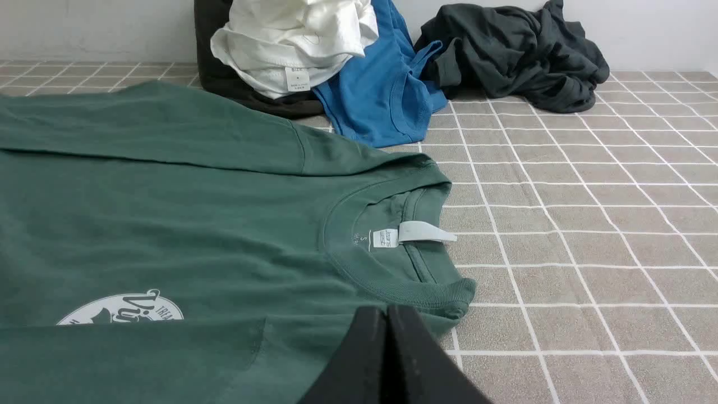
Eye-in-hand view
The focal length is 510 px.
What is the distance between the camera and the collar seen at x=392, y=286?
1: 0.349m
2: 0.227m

1

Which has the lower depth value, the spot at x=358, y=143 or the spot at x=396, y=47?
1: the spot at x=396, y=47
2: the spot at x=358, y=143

2

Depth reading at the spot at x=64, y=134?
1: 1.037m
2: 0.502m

2

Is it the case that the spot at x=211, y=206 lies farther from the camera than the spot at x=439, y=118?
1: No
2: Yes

1

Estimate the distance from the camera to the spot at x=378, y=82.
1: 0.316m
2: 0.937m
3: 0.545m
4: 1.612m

3

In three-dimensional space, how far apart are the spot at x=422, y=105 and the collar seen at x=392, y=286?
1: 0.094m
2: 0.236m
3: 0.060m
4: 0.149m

2

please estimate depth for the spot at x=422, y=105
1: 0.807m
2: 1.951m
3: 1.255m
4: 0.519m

4

